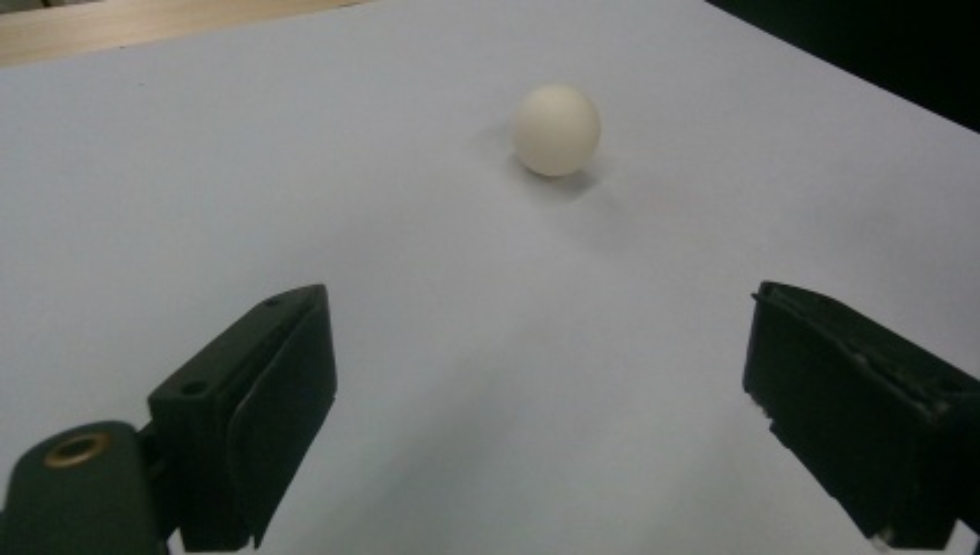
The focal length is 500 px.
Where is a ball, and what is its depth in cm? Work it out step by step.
Location: (558, 130)
Edge pixels: (555, 84), (555, 176)
Apparent size = 176 - 84 = 92 px
True size ≈ 3.9 cm
Distance from the camera = focal length * true size / apparent size = 500 * 3.9 / 92 = 21.2 cm
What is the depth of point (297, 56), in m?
0.27
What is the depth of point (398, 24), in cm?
30.9
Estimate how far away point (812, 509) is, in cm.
15.4
